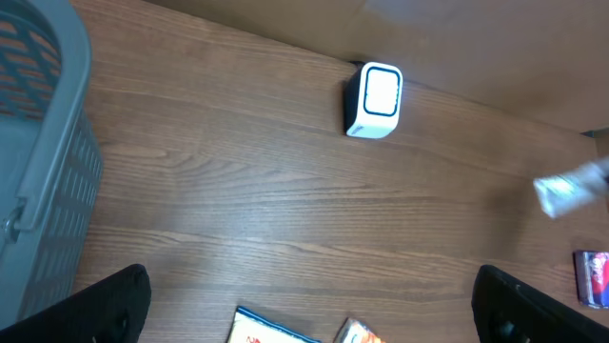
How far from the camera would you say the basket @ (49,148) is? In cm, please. ~20.1cm
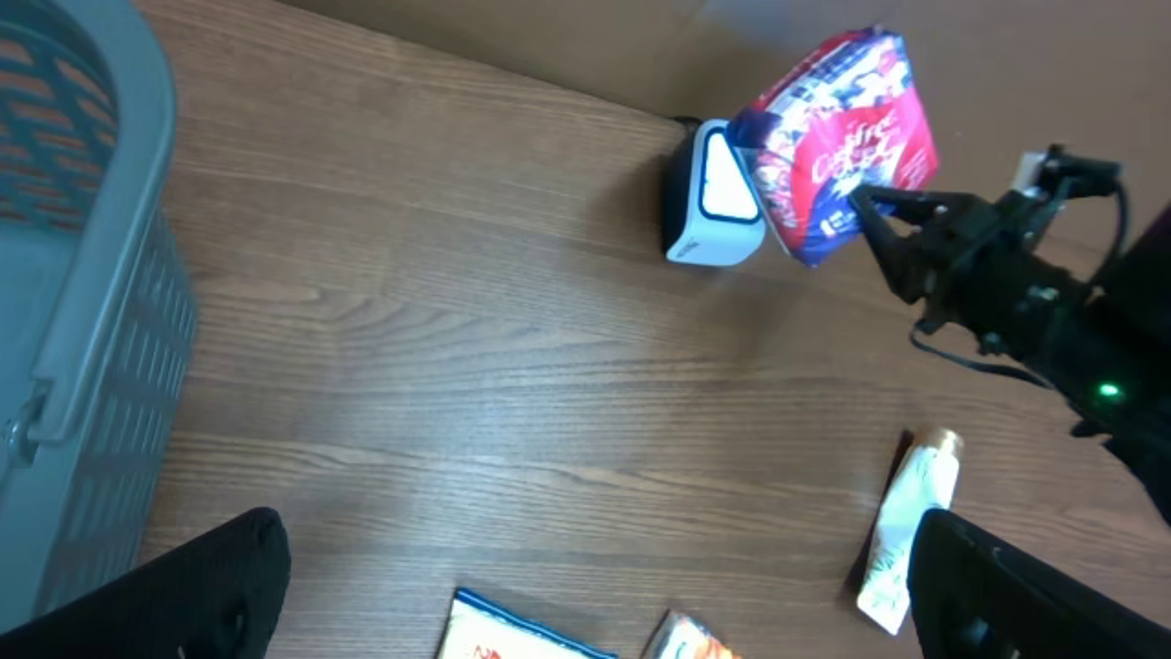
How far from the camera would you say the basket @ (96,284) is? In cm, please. ~20.1cm
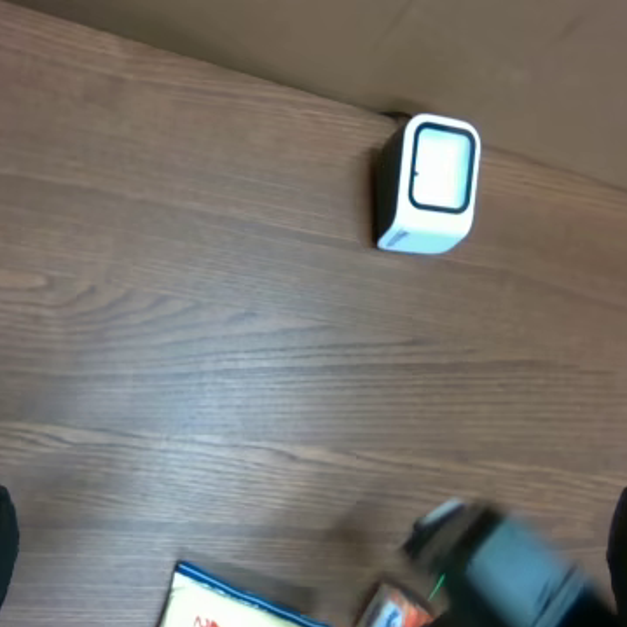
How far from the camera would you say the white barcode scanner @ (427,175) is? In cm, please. ~55.5cm
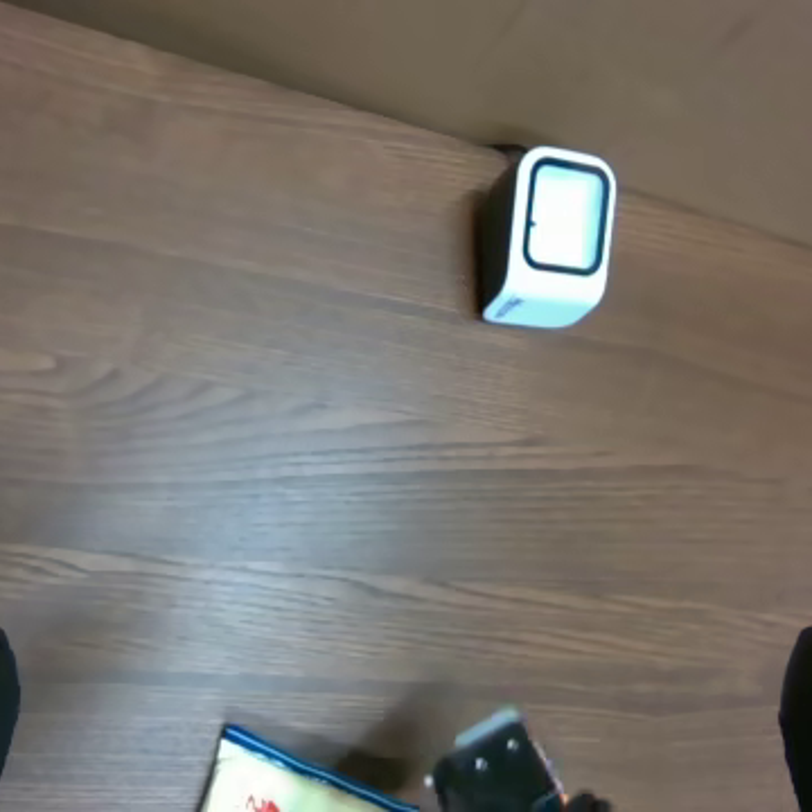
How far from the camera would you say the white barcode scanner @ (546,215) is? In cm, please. ~55.4cm
